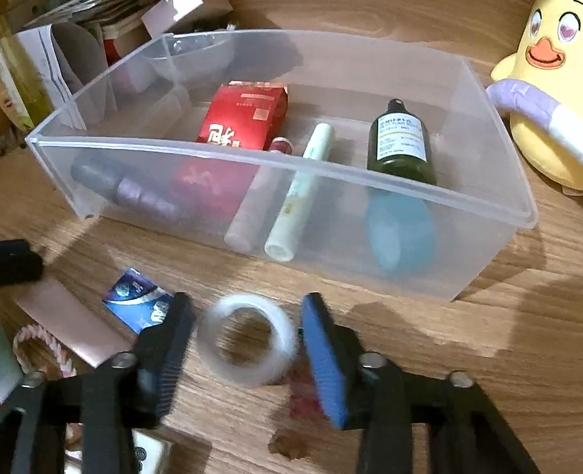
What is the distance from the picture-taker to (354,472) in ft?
0.33

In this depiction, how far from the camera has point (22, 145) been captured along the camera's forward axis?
26.6 centimetres

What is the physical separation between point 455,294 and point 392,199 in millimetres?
76

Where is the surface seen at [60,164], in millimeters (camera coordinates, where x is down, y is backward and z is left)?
(-43, -143, 136)

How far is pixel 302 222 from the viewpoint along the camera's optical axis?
129mm

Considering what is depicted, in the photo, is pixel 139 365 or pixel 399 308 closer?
pixel 139 365

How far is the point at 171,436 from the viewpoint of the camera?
0.362 feet

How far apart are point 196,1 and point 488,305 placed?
330 millimetres

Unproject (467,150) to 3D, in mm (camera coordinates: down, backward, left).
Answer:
(-52, -167, -112)

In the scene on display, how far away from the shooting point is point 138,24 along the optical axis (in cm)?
24.3

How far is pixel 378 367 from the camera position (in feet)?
0.24

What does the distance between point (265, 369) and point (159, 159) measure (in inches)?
3.69

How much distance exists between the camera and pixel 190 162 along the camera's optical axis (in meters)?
0.11

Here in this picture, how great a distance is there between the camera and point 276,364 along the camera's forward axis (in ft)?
0.35

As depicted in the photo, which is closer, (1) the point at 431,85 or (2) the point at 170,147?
(2) the point at 170,147

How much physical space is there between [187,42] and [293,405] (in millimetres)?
273

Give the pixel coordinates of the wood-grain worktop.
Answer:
(501, 344)

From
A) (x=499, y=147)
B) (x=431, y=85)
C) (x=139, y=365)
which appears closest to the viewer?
(x=139, y=365)
